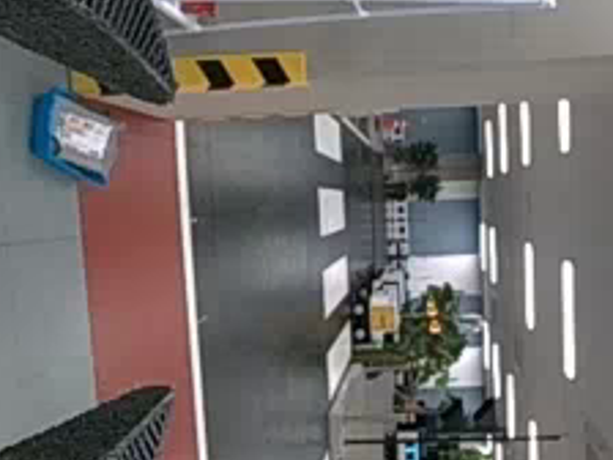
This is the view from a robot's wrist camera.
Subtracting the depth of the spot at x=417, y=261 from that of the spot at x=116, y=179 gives -9.0 m.
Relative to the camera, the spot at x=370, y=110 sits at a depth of 2.7 m.
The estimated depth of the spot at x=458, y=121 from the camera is 11.2 m.
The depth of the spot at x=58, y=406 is 2.0 m.
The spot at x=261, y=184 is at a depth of 4.5 m.
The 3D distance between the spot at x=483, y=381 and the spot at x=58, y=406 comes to 9.4 m.
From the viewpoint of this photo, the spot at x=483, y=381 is 10.3 m away.
